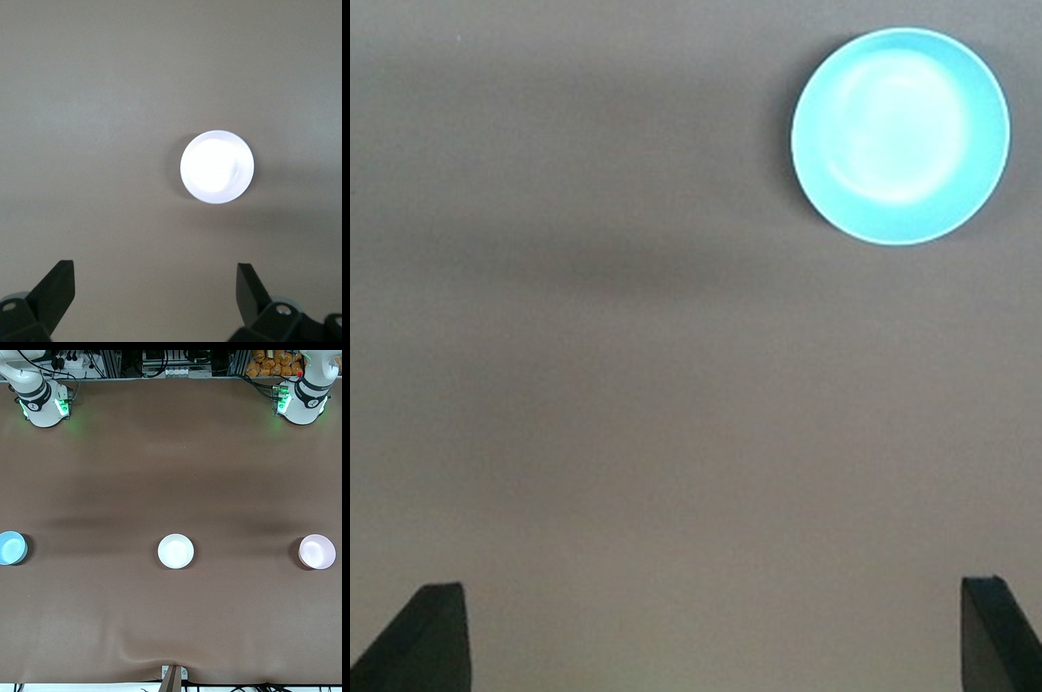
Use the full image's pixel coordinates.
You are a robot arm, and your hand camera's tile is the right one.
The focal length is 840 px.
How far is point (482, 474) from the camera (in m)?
0.584
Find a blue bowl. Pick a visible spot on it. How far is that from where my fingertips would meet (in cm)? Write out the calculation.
Where the fingertips would meet: pixel (715, 593), depth ~ 16.4 cm
Blue bowl: pixel (897, 139), depth ~ 49.9 cm
Ahead = object depth - fingertip depth = 49.9 - 16.4 = 33.5 cm
Right of the fingertips ~ 8.7 cm
Down from the fingertips ~ -14.9 cm
Straight-line distance = sqrt(ahead**2 + right**2 + down**2) = sqrt(33.5**2 + 8.7**2 + (-14.9)**2) = 37.7 cm
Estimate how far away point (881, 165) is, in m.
0.504
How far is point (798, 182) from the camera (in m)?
0.512
